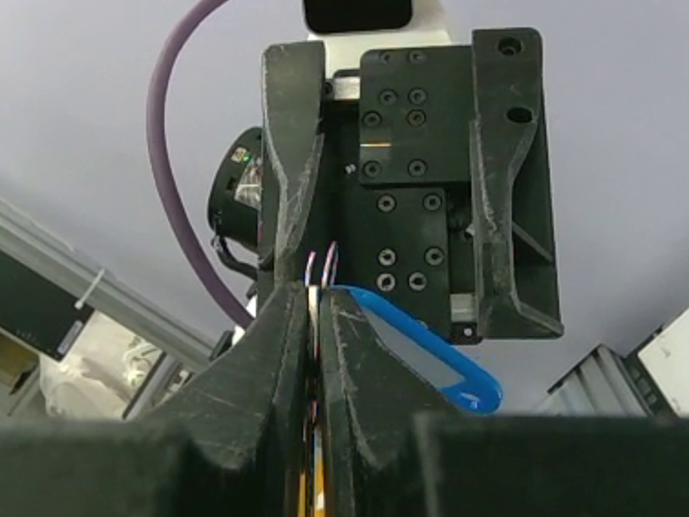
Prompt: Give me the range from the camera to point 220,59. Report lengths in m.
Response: 0.715

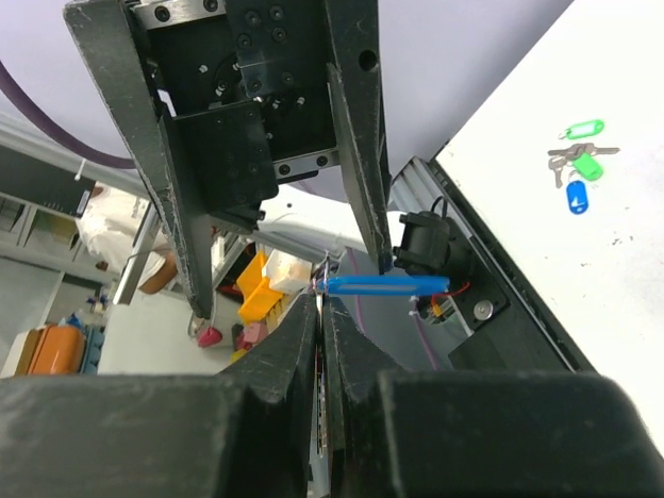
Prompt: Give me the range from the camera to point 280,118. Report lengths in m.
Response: 0.204

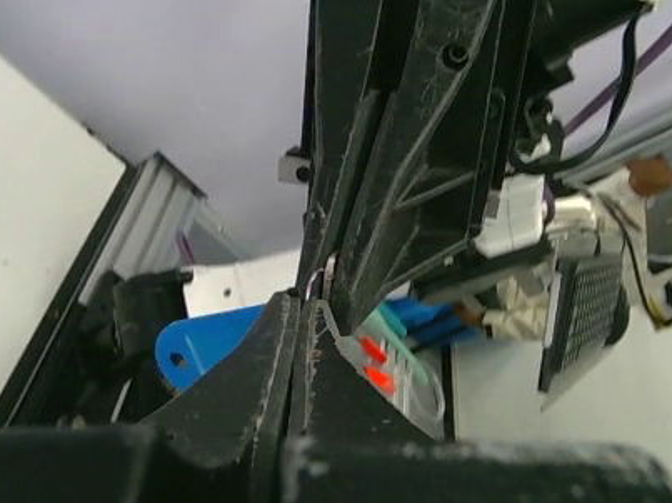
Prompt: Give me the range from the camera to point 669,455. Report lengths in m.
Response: 2.218

